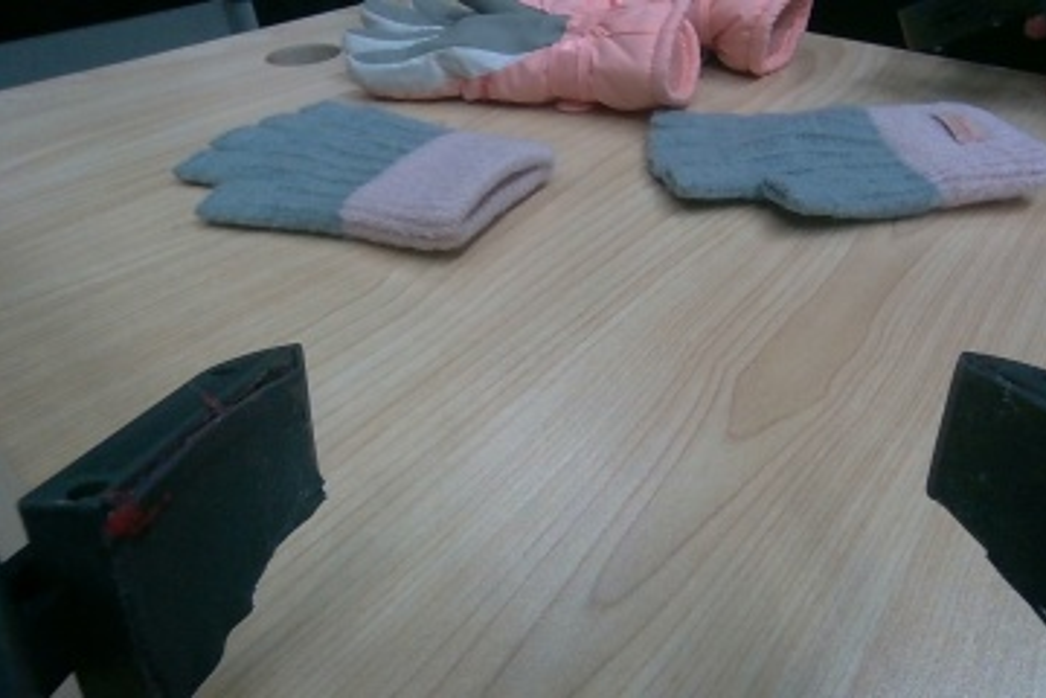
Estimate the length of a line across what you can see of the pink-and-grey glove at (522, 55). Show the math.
True span ≈ 19.3 cm
Edge pixels: (347, 55), (698, 55)
Span in the image = 698 − 347 = 351 px
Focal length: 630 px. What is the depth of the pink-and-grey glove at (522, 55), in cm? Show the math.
Depth = focal length × true span / span in the image = 630 × 19.3 / 351 = 34.6 cm
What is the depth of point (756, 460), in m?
0.159
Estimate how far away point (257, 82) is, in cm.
38.3
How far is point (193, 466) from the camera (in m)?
0.064
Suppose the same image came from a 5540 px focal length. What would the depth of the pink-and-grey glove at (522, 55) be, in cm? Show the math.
Depth = focal length × true span / span in the image = 5540 × 19.3 / 351 = 304.6 cm
